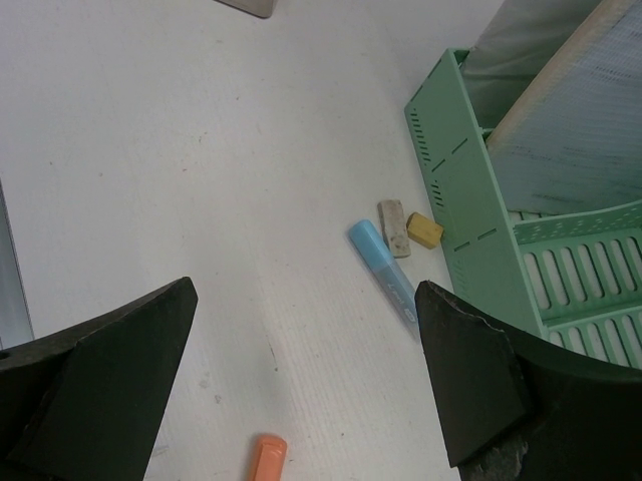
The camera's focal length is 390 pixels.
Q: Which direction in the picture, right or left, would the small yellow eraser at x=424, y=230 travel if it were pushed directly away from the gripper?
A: right
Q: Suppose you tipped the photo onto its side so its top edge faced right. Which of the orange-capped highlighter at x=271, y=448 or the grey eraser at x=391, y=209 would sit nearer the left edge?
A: the orange-capped highlighter
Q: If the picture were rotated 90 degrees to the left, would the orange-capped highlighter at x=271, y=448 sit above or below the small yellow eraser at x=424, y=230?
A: below
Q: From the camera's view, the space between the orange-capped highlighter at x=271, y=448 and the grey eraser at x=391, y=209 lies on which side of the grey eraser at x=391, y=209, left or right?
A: left
